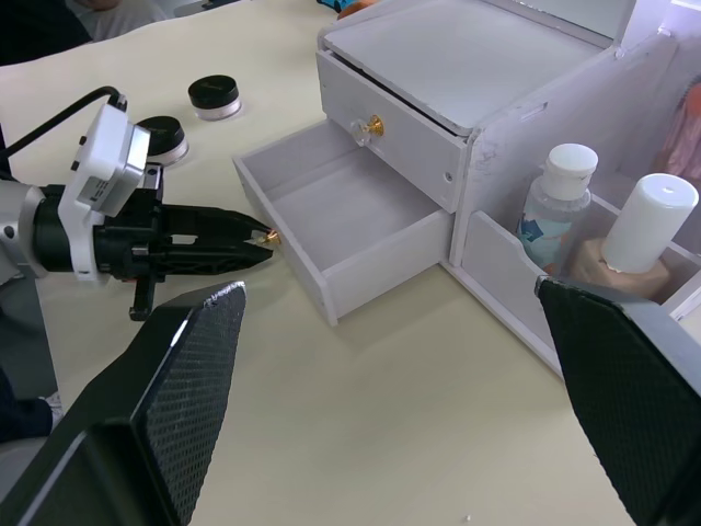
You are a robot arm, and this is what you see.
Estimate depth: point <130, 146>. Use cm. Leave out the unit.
22.4

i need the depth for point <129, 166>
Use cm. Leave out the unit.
21.8

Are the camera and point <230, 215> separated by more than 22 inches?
no

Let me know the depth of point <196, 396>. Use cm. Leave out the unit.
7.3

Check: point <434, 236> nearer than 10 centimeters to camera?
no

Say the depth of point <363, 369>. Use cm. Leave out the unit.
26.3

